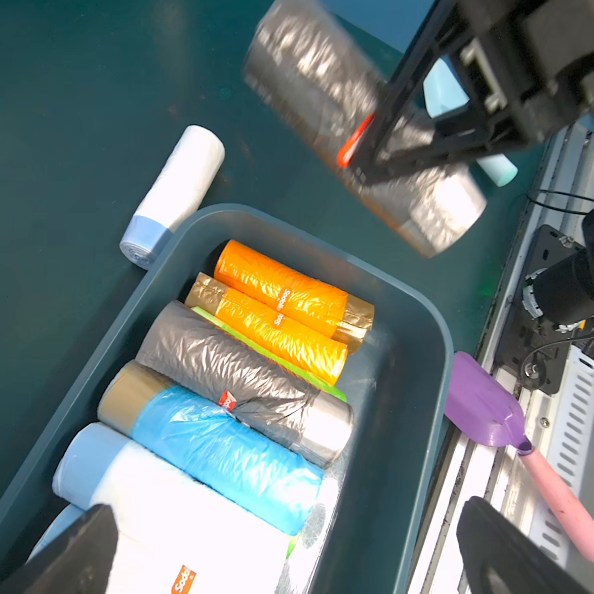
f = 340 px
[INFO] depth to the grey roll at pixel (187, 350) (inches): 9
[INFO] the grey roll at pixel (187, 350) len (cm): 15
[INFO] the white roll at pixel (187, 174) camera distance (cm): 34
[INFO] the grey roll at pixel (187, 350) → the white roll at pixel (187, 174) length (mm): 190
